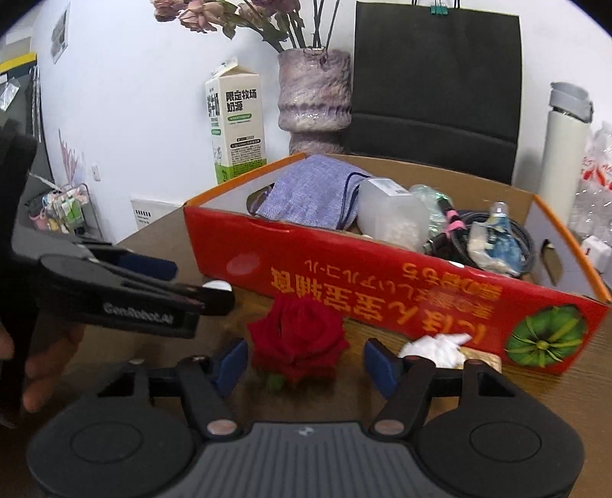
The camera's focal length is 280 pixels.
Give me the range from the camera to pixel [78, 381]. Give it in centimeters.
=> 15 centimeters from the camera.
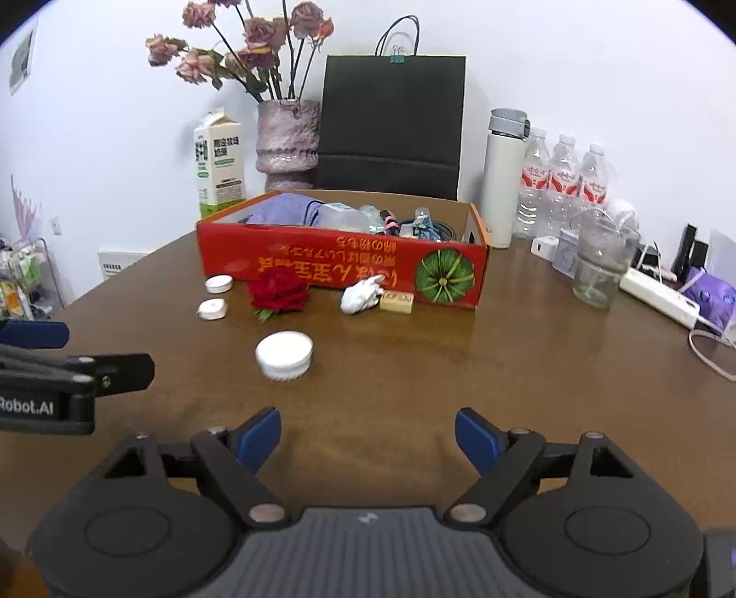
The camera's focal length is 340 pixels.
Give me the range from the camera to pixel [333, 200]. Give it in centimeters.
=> 53 centimeters from the camera.
